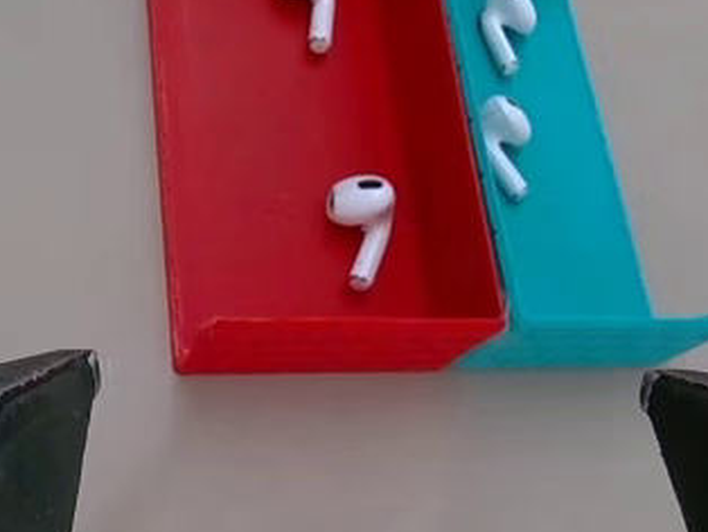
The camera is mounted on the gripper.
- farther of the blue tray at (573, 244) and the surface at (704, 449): the blue tray at (573, 244)
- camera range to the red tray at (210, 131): 233 millimeters
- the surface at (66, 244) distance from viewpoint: 209 millimeters
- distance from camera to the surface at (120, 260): 212 millimeters
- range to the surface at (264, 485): 202 millimeters
